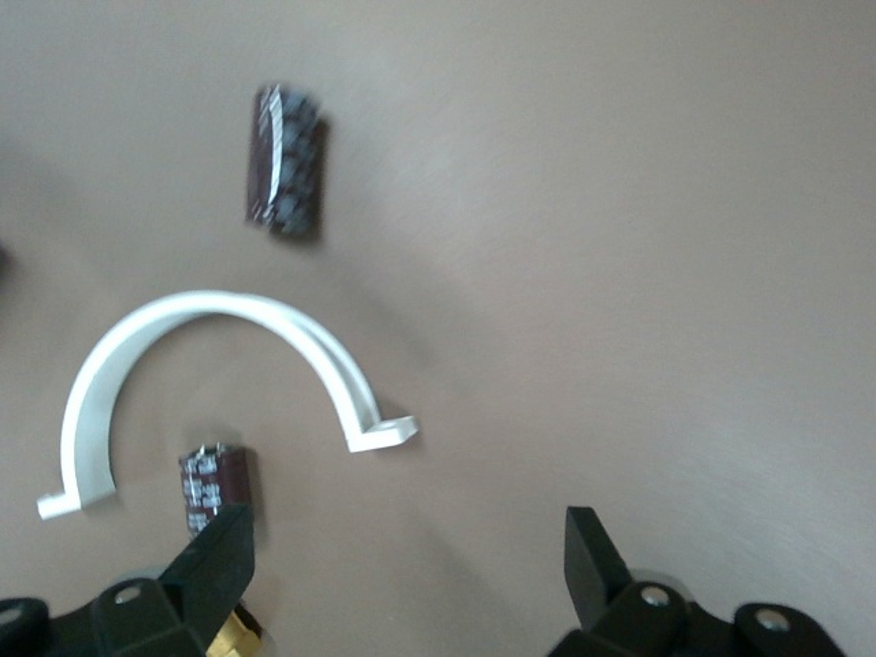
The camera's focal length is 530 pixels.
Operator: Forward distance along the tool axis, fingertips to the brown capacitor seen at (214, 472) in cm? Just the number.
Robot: 8.5
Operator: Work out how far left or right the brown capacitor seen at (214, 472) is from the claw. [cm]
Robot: 9.8 to the left
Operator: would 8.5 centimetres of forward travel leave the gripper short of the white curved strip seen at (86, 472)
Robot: Yes.
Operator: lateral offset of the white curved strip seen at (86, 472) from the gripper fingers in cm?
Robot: 17.5 to the left
